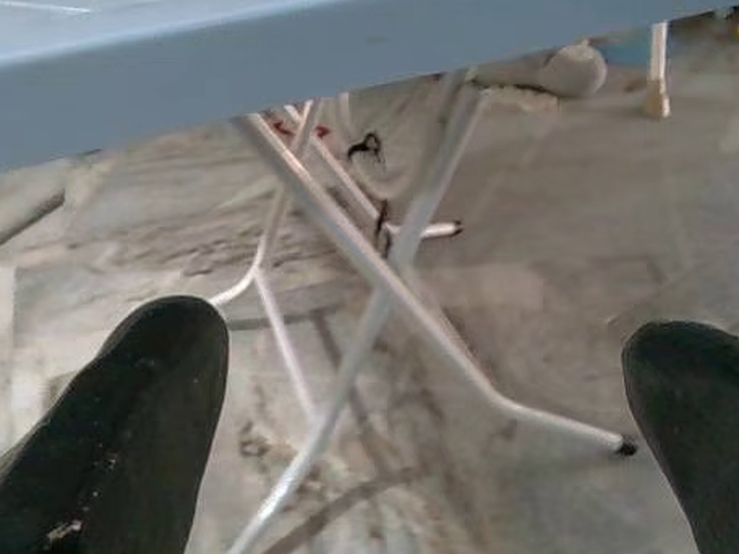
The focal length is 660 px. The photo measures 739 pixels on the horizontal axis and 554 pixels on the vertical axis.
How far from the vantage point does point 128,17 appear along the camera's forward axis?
0.242 metres

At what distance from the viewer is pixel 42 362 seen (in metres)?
1.157

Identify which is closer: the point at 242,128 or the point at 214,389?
the point at 214,389

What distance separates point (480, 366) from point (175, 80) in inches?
33.54

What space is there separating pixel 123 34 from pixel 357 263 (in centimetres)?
40.7

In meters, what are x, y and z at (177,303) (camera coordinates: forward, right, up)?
(0.091, -0.026, -0.004)

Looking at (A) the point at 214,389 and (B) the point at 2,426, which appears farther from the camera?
(B) the point at 2,426

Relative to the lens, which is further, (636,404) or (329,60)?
(329,60)

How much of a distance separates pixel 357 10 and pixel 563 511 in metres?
0.775

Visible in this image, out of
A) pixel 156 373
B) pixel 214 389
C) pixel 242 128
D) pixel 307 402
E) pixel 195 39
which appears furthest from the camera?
pixel 307 402

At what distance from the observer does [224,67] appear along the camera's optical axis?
0.831 feet

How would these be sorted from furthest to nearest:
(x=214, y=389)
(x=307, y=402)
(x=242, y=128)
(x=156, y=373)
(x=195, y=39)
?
(x=307, y=402)
(x=242, y=128)
(x=195, y=39)
(x=214, y=389)
(x=156, y=373)

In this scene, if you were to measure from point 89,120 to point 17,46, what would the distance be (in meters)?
0.032

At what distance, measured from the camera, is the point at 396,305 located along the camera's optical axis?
2.243ft

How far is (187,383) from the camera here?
8.2 centimetres

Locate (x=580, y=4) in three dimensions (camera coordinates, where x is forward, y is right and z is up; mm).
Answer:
(286, 93, 118)

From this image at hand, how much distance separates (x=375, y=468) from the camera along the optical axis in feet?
3.062

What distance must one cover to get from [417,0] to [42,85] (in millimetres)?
141

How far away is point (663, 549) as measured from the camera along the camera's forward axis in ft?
2.651

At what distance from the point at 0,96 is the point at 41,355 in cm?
105.3

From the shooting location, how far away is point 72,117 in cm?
24.6

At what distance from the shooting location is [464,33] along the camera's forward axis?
277mm

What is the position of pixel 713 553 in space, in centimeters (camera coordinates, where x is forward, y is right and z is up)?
(7.8, 4.3, -3.4)
